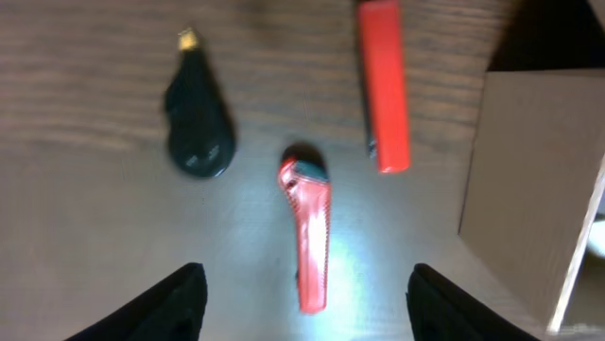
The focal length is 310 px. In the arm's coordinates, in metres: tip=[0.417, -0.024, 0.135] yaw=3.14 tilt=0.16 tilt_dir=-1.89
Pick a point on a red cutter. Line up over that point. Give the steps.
Red cutter: at (303, 180)
Where the gripper would land: (294, 164)
Gap right in the picture ≈ 0.006 m
Gap up in the picture ≈ -0.012 m
Picture right, in the arm's axes = (cos(yaw), sin(yaw)) = (cos(3.14), sin(3.14)) = (-1.000, 0.002)
Picture up, in the arm's axes = (-sin(yaw), cos(yaw)) = (-0.002, -1.000)
Move = gap right × picture right + gap up × picture up = 0.006 × (-1.000, 0.002) + (-0.012) × (-0.002, -1.000) = (-0.006, 0.012) m
Goal = tip + move = (0.417, -0.024) + (-0.006, 0.012) = (0.411, -0.012) m
Length of the move = √((-0.006)² + 0.012²) = 0.013 m
Lined up to begin with (within 0.02 m)? 0.013 < 0.02, so yes
